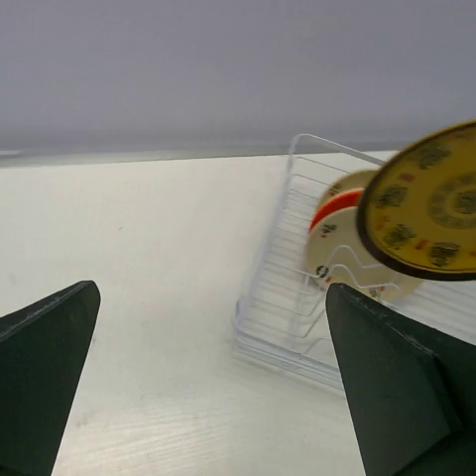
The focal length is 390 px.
(1) Forward gap along the gripper's axis between gripper tips and the plate at (474,176)?
Solution: 10.8 cm in the pointing direction.
(2) For alignment with the plate at (474,176), is a left correction of the hand required? True or false?
Solution: False.
